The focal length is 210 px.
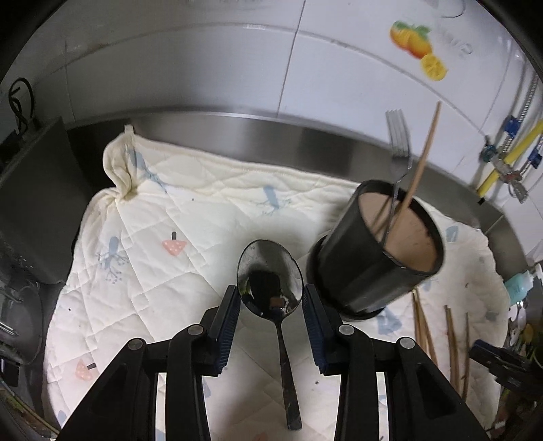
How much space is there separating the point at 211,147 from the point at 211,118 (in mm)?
39

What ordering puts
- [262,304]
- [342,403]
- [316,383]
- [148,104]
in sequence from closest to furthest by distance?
[342,403] < [262,304] < [316,383] < [148,104]

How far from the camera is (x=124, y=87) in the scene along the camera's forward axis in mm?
169

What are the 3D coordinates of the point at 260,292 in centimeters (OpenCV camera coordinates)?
(-0.7, 3.2, 11.5)

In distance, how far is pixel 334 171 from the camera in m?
0.262

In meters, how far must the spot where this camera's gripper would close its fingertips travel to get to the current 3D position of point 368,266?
0.075

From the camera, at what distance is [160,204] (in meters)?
0.249

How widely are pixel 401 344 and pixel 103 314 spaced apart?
0.251m

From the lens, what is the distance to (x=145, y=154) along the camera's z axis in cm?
22.2

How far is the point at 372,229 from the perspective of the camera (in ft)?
0.660

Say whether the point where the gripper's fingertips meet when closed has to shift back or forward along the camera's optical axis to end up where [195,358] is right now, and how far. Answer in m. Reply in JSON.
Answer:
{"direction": "back", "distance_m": 0.064}

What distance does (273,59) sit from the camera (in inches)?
6.66

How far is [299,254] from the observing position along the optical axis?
0.805ft

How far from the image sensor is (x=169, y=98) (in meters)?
0.198

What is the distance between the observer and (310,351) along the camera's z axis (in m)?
0.181

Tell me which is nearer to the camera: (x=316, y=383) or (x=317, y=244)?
(x=316, y=383)

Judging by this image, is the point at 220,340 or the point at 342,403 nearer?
the point at 342,403

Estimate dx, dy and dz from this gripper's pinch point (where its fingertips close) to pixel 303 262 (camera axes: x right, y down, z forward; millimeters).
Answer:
(37, -3, 109)

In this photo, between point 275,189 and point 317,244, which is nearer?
point 317,244

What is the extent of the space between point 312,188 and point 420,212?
14.7 centimetres

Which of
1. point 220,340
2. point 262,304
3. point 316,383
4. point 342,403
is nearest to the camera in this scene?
point 342,403

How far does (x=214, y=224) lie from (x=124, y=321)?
0.157 m

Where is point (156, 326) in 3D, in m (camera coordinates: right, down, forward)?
(-0.112, 0.089, 0.167)

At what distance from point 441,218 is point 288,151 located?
0.314m

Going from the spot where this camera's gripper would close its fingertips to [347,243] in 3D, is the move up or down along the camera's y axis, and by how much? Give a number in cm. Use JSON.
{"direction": "up", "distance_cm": 2.9}

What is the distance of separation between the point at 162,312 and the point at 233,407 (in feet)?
0.376

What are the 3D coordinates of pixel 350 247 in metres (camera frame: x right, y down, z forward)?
(0.062, 0.010, 0.158)
